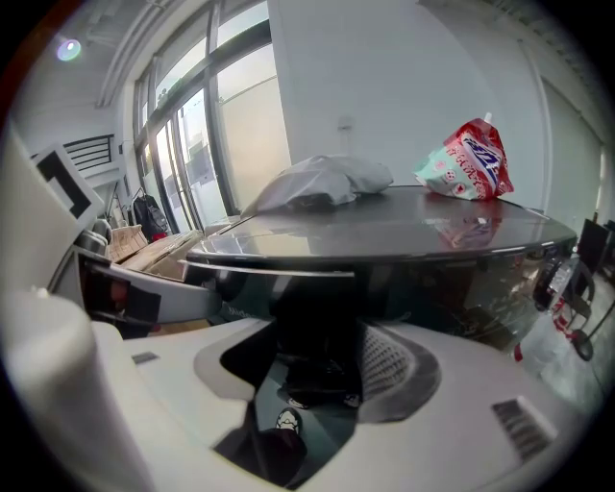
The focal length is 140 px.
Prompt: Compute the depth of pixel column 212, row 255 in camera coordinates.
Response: The camera is 12.1 centimetres from pixel column 212, row 255.

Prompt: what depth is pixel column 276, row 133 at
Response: That's 108.7 centimetres.

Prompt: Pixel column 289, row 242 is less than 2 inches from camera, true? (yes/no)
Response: no

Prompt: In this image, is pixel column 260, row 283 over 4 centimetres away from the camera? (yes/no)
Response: yes

